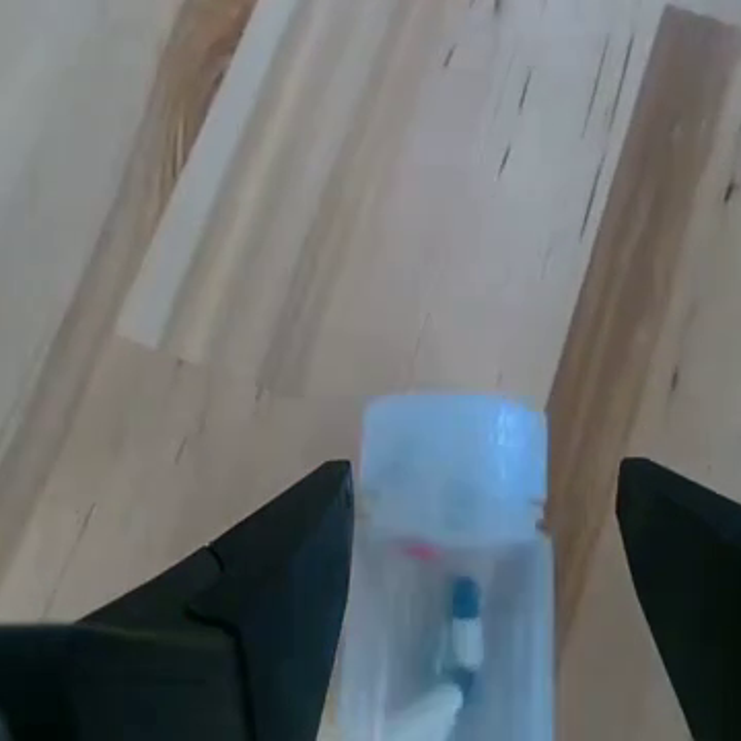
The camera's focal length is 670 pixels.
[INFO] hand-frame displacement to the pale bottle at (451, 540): 8 millimetres to the left; 7 millimetres down; 5 millimetres back
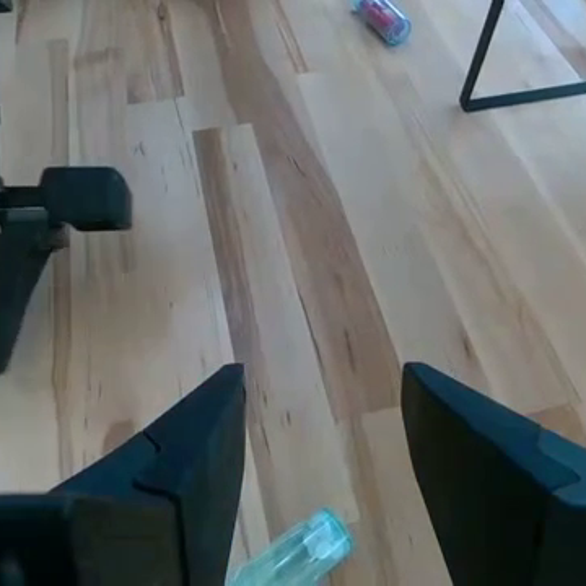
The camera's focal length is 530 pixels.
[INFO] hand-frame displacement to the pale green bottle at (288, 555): 8 millimetres to the left; 129 millimetres down; 76 millimetres forward
